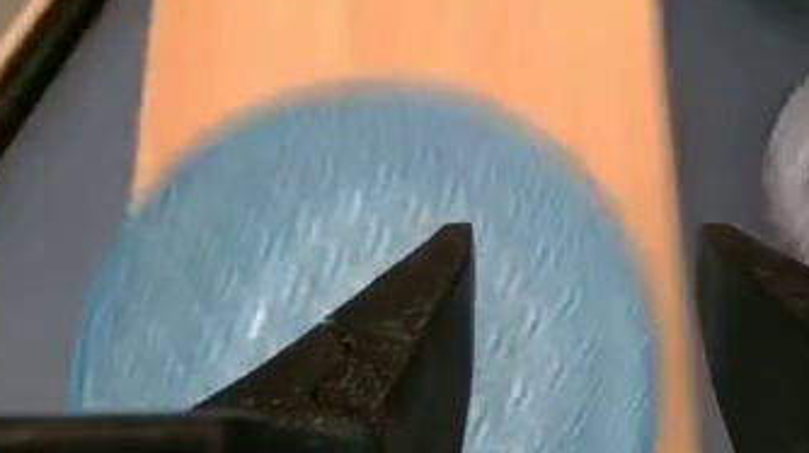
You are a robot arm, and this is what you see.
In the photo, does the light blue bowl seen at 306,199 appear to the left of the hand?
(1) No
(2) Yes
2
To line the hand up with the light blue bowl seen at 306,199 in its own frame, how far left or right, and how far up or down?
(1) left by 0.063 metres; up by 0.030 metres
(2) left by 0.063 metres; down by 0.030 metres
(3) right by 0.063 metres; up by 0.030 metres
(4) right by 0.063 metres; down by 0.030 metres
2
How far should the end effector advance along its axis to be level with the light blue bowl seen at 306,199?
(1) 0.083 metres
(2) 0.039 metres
1
